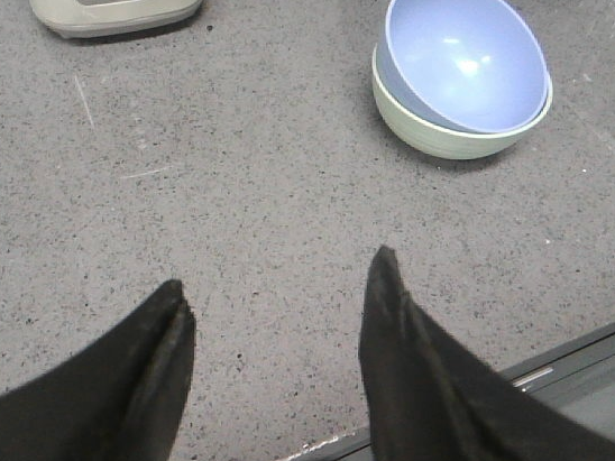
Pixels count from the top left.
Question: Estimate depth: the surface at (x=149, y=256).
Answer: Somewhere near 36.3 cm.

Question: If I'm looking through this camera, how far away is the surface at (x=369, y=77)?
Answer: It's 47.8 cm away.

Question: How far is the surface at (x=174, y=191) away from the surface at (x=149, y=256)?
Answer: It's about 5.5 cm.

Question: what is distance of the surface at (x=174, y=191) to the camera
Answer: Roughly 39.2 cm from the viewpoint.

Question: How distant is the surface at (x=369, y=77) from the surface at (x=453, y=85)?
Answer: Looks like 7.1 cm.

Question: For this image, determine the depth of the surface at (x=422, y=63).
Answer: The surface at (x=422, y=63) sits about 45.7 cm away.

